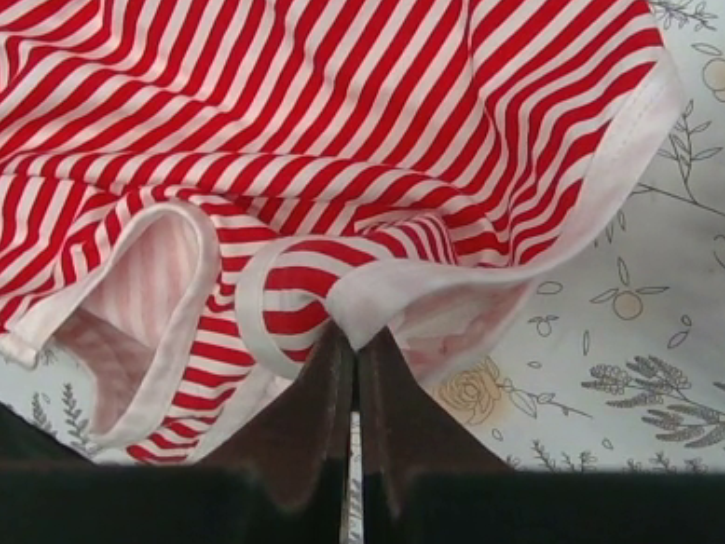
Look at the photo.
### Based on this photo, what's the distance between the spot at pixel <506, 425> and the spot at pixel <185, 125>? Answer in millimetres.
154 mm

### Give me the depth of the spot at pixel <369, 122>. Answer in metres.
0.238 m

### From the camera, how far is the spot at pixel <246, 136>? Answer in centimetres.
25.0 cm

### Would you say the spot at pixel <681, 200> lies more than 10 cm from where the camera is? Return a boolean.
true

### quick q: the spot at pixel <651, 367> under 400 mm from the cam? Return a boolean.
true

